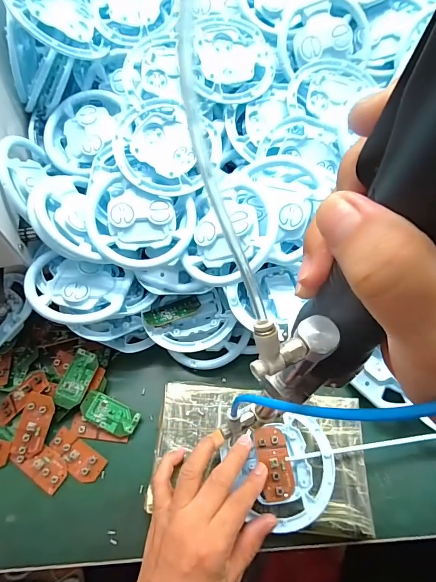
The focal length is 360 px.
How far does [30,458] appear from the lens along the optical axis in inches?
14.31

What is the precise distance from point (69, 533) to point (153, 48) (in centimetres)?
49.5

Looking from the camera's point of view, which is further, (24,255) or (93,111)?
(93,111)

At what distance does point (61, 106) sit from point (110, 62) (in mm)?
79

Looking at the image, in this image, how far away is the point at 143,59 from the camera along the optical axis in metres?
0.39

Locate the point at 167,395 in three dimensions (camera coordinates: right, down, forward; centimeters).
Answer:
(-5.3, 10.9, 38.0)

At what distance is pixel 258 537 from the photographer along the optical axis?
292mm

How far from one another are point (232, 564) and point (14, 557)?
205 mm

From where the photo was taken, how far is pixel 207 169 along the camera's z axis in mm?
369

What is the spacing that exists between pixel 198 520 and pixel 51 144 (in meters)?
0.41

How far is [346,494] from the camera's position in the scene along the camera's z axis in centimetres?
33.7

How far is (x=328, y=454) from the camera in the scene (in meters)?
0.33

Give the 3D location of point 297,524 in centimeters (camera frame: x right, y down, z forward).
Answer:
(6.7, 19.8, 31.0)

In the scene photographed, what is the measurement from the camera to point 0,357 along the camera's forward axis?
0.40 m

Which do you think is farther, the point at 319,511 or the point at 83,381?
the point at 83,381

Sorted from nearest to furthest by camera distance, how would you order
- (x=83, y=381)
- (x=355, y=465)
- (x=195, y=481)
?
(x=195, y=481) → (x=355, y=465) → (x=83, y=381)

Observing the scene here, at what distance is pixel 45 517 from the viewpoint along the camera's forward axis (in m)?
0.35

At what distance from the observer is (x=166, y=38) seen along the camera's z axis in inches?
15.73

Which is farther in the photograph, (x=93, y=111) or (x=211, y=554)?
(x=93, y=111)

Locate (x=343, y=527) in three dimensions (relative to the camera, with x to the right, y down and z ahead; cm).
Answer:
(11.2, 21.0, 32.4)

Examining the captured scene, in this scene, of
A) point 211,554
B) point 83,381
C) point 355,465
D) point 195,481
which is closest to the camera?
point 211,554

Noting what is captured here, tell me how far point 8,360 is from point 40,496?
0.15m
